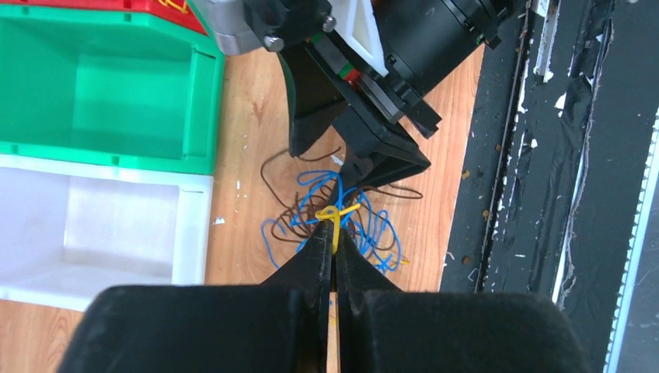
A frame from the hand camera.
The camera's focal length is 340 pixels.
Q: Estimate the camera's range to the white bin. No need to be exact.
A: 30 cm
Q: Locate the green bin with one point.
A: (206, 109)
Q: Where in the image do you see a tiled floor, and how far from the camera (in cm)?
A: not in frame
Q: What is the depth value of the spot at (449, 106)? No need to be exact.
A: 31 cm
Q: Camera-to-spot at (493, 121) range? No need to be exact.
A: 32 cm
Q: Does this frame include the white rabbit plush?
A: no
